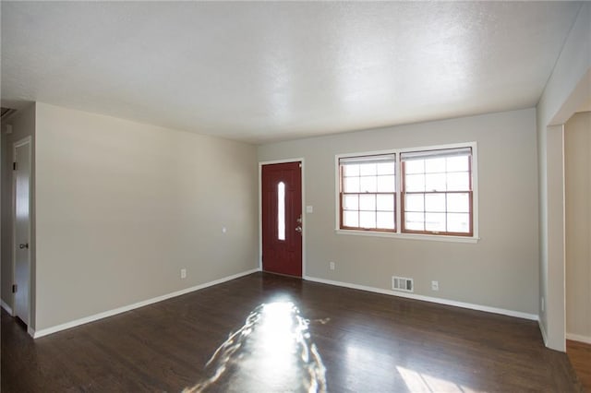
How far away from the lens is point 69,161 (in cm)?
343

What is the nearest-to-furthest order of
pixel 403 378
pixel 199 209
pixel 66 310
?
1. pixel 403 378
2. pixel 66 310
3. pixel 199 209

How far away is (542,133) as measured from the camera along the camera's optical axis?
10.1ft

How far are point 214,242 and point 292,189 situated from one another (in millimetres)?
1720

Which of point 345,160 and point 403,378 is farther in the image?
point 345,160

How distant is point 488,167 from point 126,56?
415 cm

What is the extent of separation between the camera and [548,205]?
2.82m

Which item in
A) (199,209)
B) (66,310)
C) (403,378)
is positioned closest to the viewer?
(403,378)

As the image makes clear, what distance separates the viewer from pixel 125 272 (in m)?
3.92

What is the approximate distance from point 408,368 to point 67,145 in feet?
14.2

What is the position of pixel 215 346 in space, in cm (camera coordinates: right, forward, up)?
(-81, 294, -152)

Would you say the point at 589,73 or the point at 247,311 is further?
the point at 247,311

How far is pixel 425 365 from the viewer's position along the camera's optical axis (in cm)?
260

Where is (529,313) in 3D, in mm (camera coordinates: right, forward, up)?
(2852, 3539, -1423)

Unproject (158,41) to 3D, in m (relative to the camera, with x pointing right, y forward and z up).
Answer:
(-0.91, 1.93, 1.03)

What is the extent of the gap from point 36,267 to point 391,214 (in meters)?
4.60

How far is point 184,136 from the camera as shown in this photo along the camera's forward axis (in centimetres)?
468

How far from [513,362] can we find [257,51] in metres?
3.44

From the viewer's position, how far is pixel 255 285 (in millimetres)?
5016

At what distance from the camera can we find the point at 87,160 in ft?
11.7

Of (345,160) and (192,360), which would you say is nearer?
(192,360)

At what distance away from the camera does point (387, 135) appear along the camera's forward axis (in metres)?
4.52

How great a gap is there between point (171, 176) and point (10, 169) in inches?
77.5
